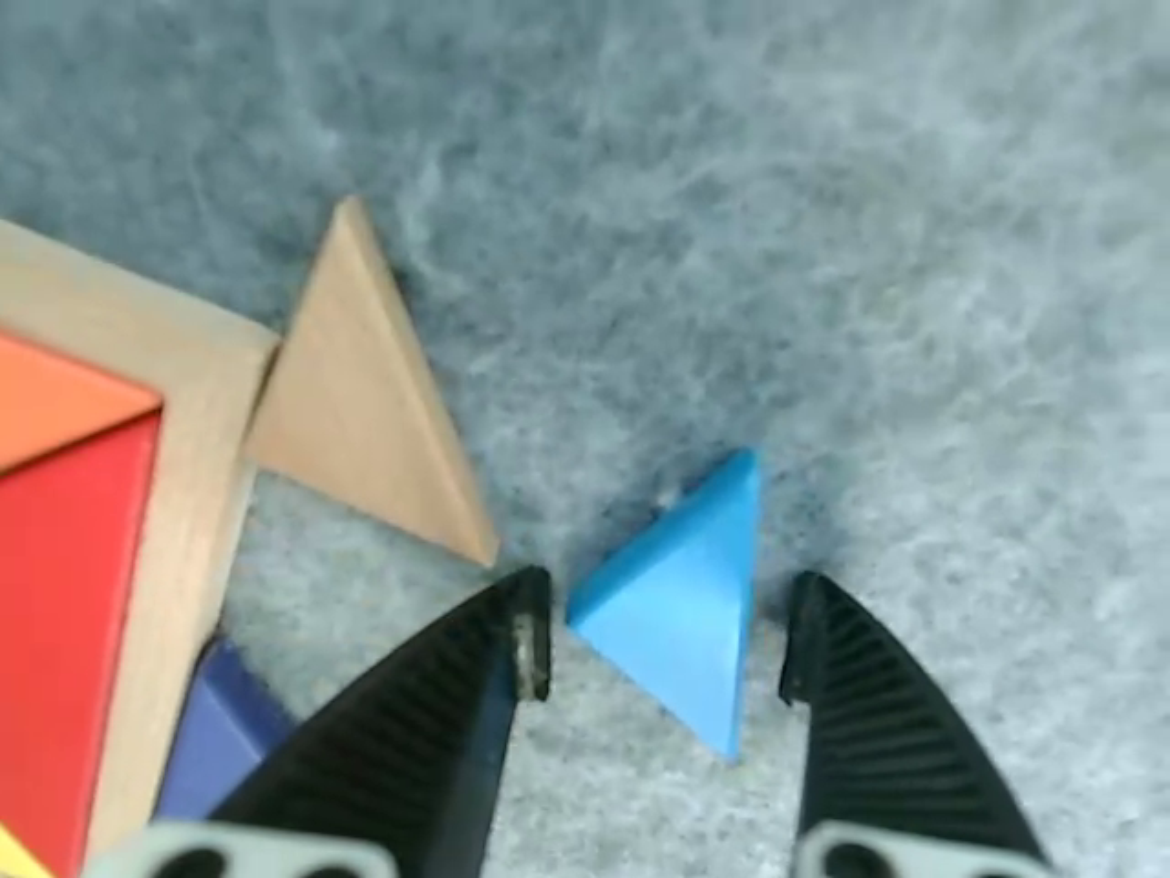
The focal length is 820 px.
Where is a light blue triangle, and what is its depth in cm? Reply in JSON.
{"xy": [680, 595], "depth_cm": 10.8}
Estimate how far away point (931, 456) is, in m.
0.107
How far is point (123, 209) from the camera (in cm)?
9.9
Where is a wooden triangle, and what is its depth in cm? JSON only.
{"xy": [366, 412], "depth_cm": 9.8}
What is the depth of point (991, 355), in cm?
10.1
